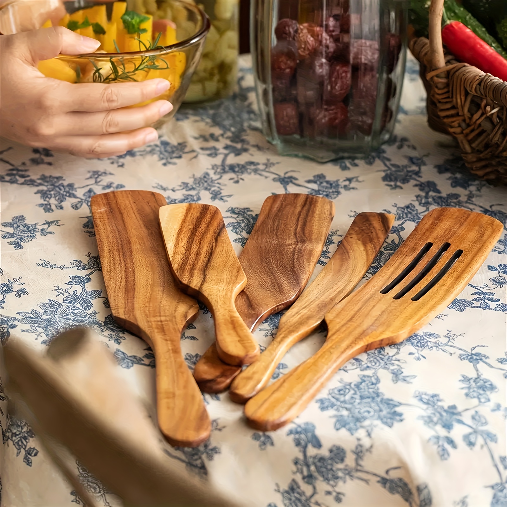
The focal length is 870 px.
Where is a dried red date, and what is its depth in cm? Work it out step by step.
Position in the image: (337, 82)
Opposite edges: (331, 102), (343, 63)
Apparent span = sqrt((343 - 331)**2 + (102 - 63)**2) = 41 px
Physical span ~ 3.7 cm
Distance = focal length * physical span / apparent span = 870 * 3.7 / 41 = 78.5 cm
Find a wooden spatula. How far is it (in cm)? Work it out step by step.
Position in the image: (387, 307)
Opposite edges: (251, 425), (486, 216)
Apparent span = sqrt((486 - 251)**2 + (425 - 216)**2) = 314 px
Physical span ~ 22.3 cm
Distance = focal length * physical span / apparent span = 870 * 22.3 / 314 = 61.8 cm
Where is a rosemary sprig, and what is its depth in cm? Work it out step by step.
Position in the image: (137, 67)
Opposite edges: (93, 78), (163, 48)
Apparent span = sqrt((163 - 93)**2 + (78 - 48)**2) = 76 px
Physical span ~ 6.6 cm
Distance = focal length * physical span / apparent span = 870 * 6.6 / 76 = 75.6 cm
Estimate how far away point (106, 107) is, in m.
0.75
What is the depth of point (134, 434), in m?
0.56
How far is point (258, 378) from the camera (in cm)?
55.1
